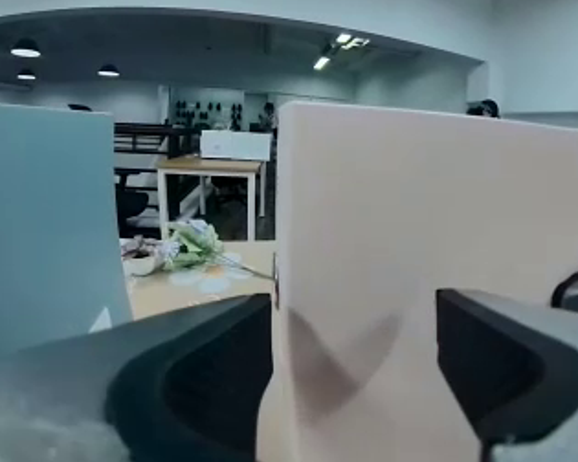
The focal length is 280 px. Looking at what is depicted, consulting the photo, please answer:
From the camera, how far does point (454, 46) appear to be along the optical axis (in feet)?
7.28

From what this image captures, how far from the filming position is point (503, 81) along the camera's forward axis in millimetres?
2237

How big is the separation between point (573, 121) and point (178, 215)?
13.301 ft

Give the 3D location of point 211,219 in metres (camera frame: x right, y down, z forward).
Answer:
(-0.858, -0.115, 3.167)

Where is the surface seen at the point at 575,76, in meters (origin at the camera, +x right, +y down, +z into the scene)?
(2.562, -1.258, 1.395)

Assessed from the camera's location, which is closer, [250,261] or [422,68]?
[250,261]

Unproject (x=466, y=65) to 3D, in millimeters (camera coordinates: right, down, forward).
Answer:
(2334, -2137, 2721)

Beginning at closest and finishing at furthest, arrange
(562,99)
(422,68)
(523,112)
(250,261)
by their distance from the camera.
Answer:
(250,261) < (562,99) < (523,112) < (422,68)

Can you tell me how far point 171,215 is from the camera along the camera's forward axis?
2804 millimetres

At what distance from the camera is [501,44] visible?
209.4 cm

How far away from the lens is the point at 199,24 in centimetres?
440.7

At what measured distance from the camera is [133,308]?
1.584 ft

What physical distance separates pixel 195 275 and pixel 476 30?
363.0 cm

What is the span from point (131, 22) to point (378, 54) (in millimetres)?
5129

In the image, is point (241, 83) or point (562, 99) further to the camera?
point (241, 83)

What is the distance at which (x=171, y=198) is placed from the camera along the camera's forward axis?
108.56 inches

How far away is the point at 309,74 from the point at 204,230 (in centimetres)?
526.3

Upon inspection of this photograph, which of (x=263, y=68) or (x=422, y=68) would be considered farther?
(x=263, y=68)

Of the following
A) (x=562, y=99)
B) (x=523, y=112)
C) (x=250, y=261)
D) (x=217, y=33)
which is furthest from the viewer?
(x=217, y=33)

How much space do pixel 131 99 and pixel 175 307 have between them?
258.29 inches

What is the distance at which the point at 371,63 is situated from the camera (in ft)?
15.65

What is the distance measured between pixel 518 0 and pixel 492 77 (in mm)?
986

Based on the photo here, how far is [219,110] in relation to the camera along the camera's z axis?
533.9 cm
